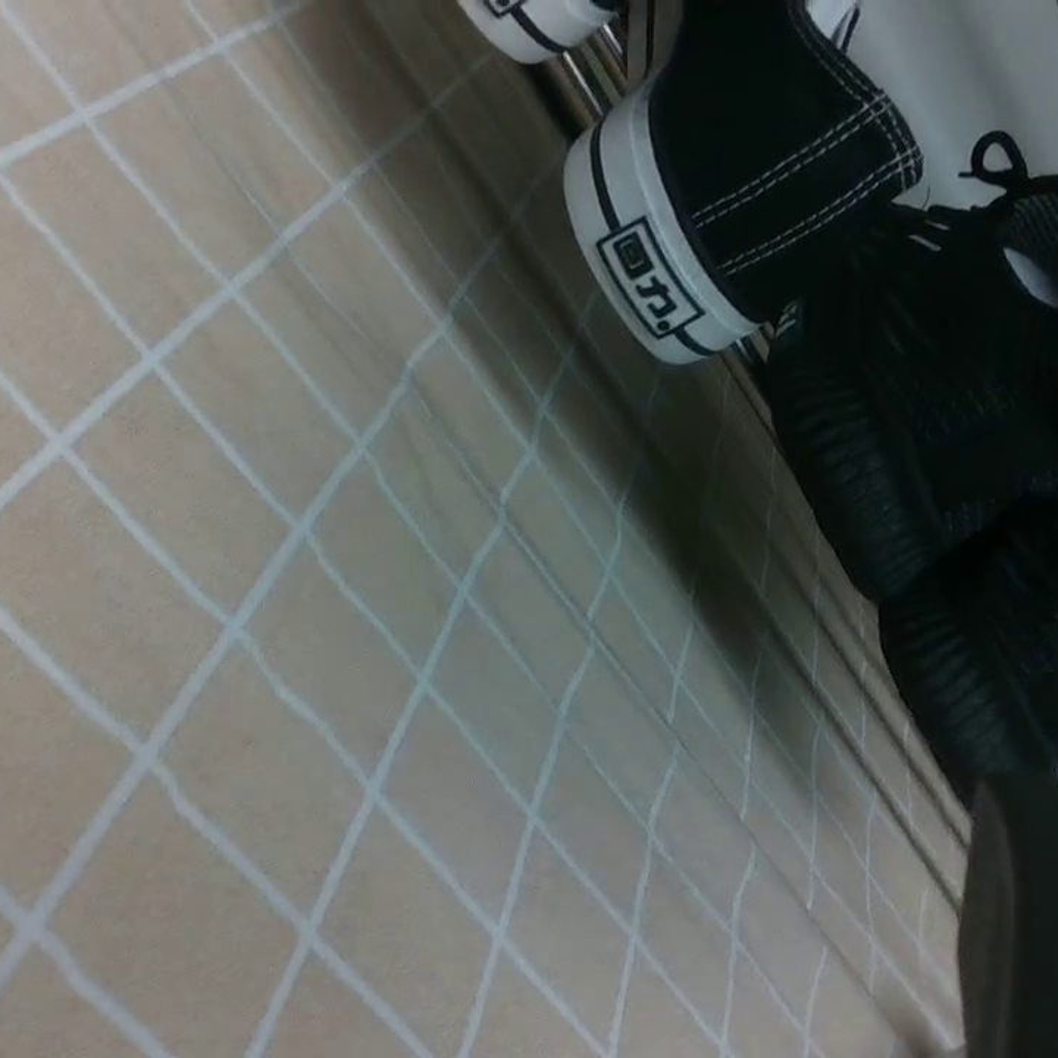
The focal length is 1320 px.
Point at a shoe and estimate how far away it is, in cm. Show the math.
Pixel: (729, 178)
Edge pixels: (607, 296), (842, 53)
Size in the image = √((842 − 607)² + (296 − 53)²) = 338 px
Real size ≈ 8.3 cm
Depth = focal length × real size ÷ size in the image = 1320 × 8.3 ÷ 338 = 32.4 cm
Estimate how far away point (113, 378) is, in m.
0.269
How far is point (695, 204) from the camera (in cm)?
32.8
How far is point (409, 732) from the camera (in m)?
0.307
